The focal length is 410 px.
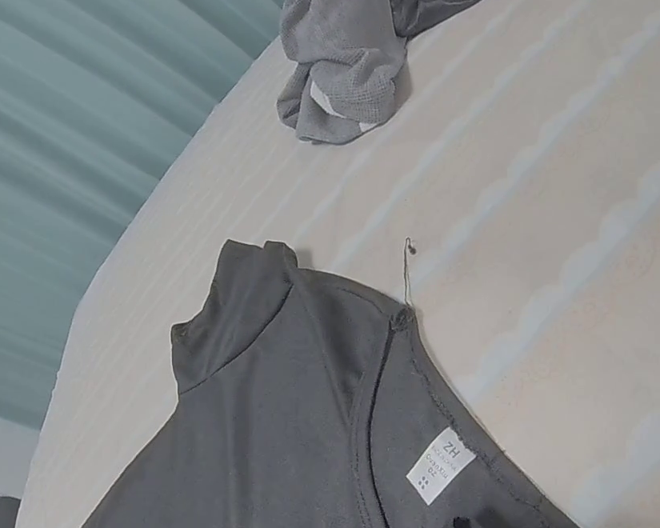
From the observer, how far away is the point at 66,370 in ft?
3.364

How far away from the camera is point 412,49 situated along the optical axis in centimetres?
43.8

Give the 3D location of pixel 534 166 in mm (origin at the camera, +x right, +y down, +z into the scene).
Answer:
(118, -60, 231)

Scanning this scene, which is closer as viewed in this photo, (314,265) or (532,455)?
(532,455)

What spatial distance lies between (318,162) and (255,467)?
30.8cm

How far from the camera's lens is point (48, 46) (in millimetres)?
1236

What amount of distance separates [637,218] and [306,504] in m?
0.226

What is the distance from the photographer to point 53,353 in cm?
189.7

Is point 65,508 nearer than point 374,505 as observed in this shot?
No

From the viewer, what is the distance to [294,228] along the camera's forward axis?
15.55 inches

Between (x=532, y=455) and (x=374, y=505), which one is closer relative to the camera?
(x=532, y=455)

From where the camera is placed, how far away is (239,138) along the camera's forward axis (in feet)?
2.534

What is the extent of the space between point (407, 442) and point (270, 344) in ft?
0.506

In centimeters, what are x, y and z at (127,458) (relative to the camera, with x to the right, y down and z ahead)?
(-23.8, 21.7, 41.2)

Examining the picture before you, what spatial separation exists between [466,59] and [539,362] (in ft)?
0.940

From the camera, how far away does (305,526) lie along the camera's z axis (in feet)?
0.647

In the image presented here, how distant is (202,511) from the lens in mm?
261

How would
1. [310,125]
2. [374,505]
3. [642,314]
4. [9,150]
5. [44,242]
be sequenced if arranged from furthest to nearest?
[44,242]
[9,150]
[310,125]
[374,505]
[642,314]

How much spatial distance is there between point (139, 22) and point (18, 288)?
1.284m

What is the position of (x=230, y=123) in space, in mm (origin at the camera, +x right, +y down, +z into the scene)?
(-225, -329, 945)

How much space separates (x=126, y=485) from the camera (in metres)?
0.372

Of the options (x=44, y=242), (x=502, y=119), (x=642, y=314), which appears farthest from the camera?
(x=44, y=242)

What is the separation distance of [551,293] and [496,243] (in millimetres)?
48
